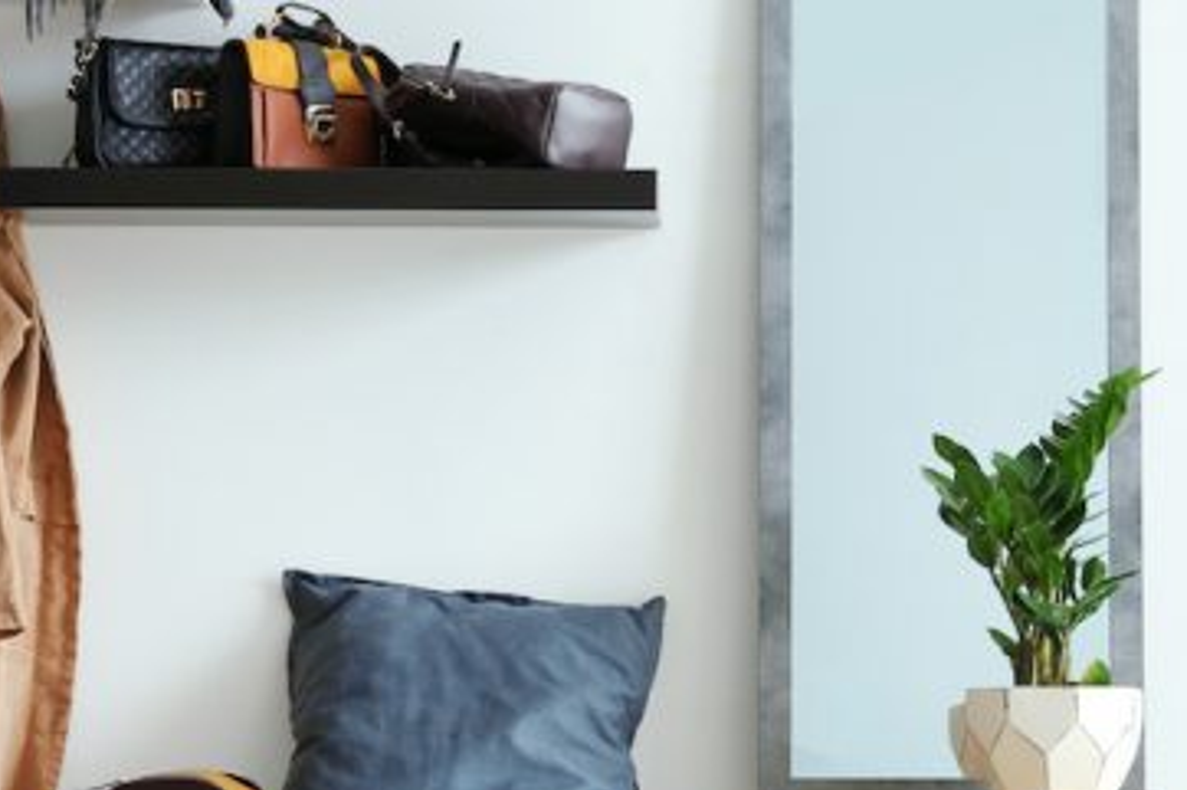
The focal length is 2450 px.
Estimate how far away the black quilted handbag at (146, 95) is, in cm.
302.9
